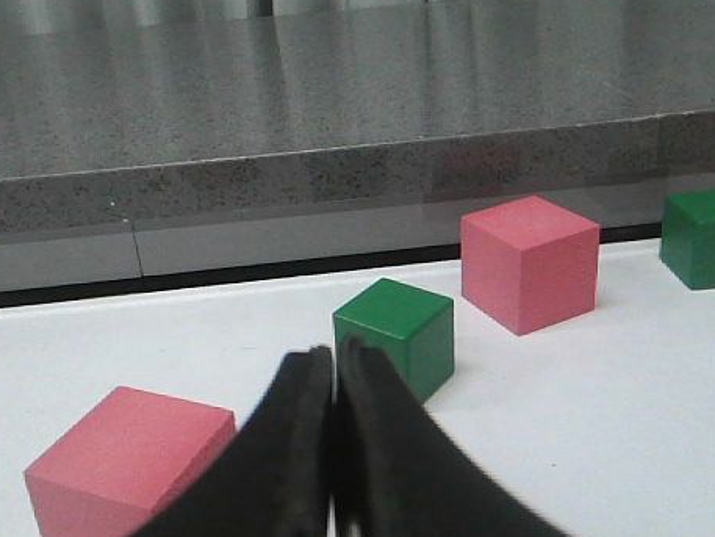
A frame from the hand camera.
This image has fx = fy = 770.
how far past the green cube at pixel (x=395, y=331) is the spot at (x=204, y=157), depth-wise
~12.2 cm

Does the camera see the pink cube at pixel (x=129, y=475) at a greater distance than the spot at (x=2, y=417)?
no

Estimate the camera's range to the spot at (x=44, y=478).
~30.3 cm

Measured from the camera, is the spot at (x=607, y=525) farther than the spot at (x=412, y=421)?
yes

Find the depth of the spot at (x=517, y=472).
~37.6 cm

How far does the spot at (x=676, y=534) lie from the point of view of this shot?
~33.7 cm

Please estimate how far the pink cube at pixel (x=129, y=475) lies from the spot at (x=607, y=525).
~20.3 cm

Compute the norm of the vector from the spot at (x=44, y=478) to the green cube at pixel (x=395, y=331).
~17.9 cm

